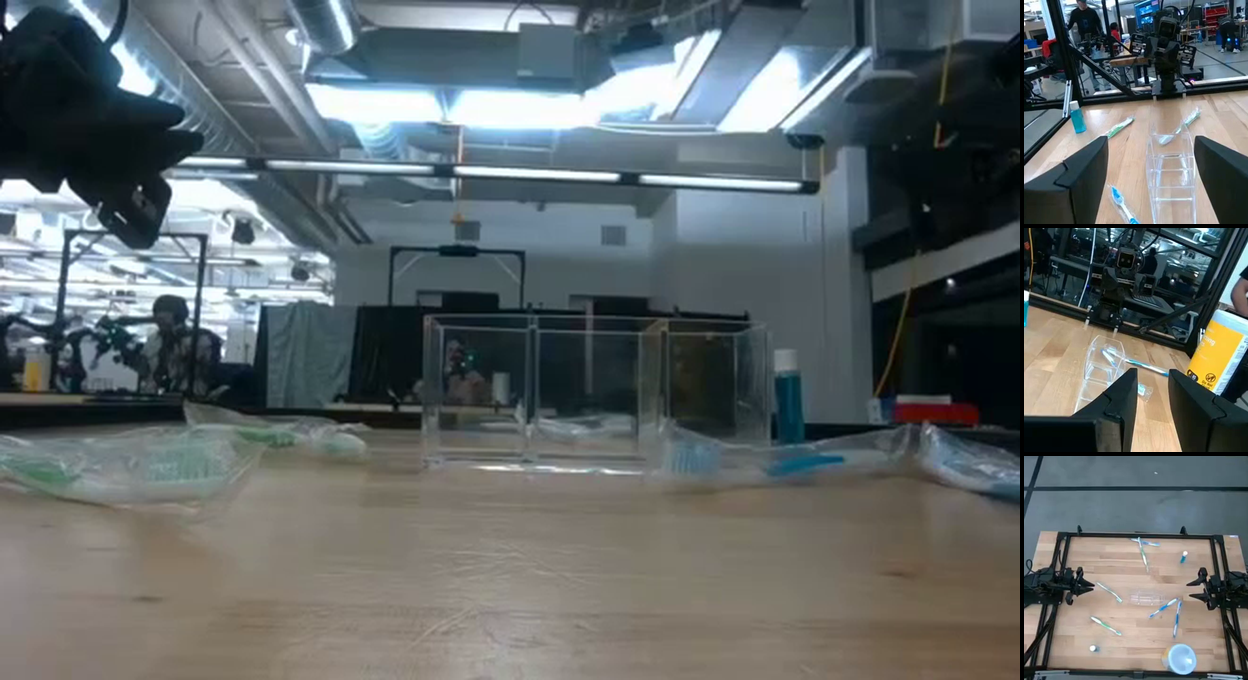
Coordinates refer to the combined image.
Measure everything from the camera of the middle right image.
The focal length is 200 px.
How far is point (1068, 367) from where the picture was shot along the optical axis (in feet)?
1.409

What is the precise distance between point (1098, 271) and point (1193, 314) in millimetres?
410

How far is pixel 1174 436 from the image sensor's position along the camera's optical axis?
1.136 ft

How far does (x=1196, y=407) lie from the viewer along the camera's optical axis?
6.9 cm

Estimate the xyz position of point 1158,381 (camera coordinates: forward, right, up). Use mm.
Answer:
(508, 55, -106)

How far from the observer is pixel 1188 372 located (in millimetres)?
543

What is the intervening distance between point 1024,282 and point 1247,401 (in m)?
3.363

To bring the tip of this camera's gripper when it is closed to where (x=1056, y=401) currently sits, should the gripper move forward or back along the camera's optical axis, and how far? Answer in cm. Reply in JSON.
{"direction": "forward", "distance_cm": 21.7}

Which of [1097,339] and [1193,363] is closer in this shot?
[1193,363]

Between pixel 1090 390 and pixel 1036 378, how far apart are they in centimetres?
9.9

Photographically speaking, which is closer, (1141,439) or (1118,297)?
(1141,439)

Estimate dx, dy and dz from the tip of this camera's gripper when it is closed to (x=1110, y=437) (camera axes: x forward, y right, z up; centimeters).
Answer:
(-6.6, -1.4, -0.1)

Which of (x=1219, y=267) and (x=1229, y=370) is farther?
(x=1219, y=267)

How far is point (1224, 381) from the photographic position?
505mm

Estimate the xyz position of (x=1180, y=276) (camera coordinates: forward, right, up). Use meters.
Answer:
(3.315, 0.727, 1.035)

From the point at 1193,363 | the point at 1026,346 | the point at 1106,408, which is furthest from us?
the point at 1193,363

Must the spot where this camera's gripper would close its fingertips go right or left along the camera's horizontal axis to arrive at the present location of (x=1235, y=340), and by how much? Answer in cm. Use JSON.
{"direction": "right", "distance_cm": 22.0}

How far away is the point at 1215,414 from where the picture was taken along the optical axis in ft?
0.199

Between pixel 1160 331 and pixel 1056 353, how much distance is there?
1.613 feet

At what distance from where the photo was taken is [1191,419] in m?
0.073

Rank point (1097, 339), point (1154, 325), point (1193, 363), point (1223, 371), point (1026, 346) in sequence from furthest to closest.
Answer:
1. point (1154, 325)
2. point (1097, 339)
3. point (1193, 363)
4. point (1223, 371)
5. point (1026, 346)

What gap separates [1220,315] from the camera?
1.576 ft

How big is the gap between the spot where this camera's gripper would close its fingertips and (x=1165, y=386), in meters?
0.408

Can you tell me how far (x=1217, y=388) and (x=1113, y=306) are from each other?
43.7 cm

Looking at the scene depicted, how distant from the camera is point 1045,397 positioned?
32.6 centimetres

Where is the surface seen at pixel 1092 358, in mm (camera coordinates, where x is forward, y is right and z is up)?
(502, -108, -46)

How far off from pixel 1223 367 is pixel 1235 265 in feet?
1.374
